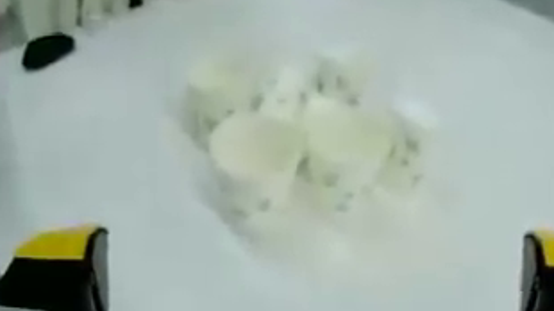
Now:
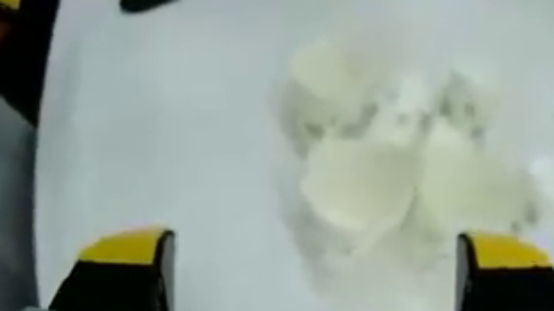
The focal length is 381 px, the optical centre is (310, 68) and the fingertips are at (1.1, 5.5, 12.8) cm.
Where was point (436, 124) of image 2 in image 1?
[313, 97]
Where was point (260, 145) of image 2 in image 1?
[170, 150]
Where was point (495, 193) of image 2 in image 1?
[374, 134]
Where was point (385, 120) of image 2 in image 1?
[269, 104]
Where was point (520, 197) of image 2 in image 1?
[400, 136]
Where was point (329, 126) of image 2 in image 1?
[224, 118]
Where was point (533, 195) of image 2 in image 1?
[412, 133]
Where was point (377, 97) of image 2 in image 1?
[262, 89]
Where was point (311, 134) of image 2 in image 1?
[210, 128]
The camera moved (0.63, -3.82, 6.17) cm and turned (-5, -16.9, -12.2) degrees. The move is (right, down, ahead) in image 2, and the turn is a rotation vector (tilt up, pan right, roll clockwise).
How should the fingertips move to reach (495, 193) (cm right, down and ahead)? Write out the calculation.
Match in image 1: (374, 134)
Lens distortion: too large to triangulate
Depth ≈ 23.1 cm
Right of the camera ≈ 12.8 cm
Down from the camera ≈ 8.7 cm
From the fingertips = (right, down, depth) - fingertips = (12.8, 8.7, 23.1) - (1.1, 5.5, 12.8) = (11.7, 3.2, 10.3) cm
Is that point where the fingertips would close? no
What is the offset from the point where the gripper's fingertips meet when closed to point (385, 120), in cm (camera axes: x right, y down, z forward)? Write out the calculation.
Match in image 1: (269, 104)
Lens distortion: small
With the camera's turn undone = (269, 104) rotated by (5, 16.9, 12.2) degrees = (378, 73)
Shift in y = 73 - 120 = -47 px
Pixels from centre = 73 - 68 = 5 px
Depth = (focal length × move down - pixels from centre × move ahead) / shift = (381 × (-3.82) - 5 × 6.17) / (-47) = (-1455.42 - 30.85) / (-47) = -1486.27 / (-47) = 31.6 cm
Right of the camera ≈ 6.4 cm
Down from the camera ≈ 4.4 cm
From the fingertips = (right, down, depth) - fingertips = (6.4, 4.4, 31.6) - (1.1, 5.5, 12.8) = (5.3, -1.1, 18.8) cm
Is that point where the fingertips would close? no
